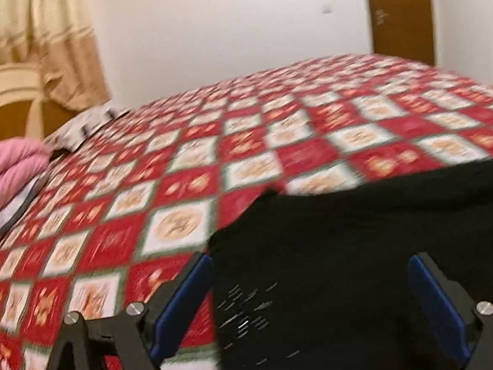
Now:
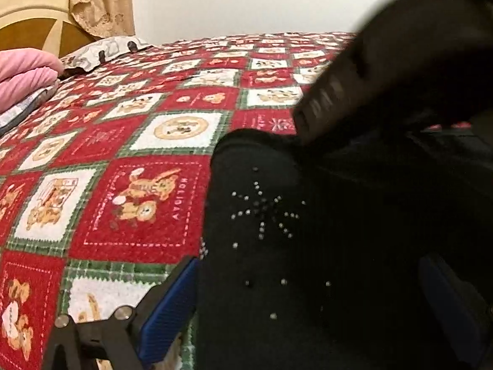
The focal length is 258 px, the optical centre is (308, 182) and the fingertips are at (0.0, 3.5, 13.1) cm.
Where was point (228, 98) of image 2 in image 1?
[211, 180]
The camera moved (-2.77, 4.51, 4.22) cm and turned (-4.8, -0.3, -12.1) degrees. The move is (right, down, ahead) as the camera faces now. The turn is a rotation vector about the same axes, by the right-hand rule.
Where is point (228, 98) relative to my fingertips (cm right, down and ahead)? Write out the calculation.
Same point in image 1: (211, 180)
Lens distortion: too large to triangulate
Depth by eye ~ 29.2 cm
Right of the camera ~ -9.9 cm
Down from the camera ~ -10.3 cm
From the fingertips = (right, down, depth) - fingertips = (-9.9, -10.3, 29.2) - (0.0, 3.5, 13.1) = (-9.9, -13.8, 16.1) cm
Between the fingers? no
